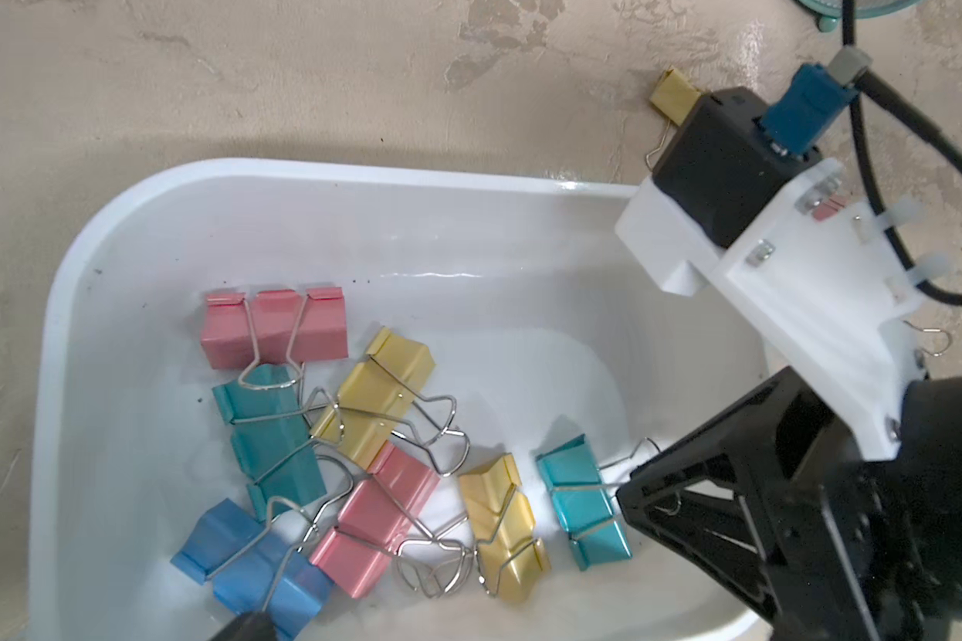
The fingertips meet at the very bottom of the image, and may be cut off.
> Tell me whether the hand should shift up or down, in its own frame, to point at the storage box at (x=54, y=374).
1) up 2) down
1)
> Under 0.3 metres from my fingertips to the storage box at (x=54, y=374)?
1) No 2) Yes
2)
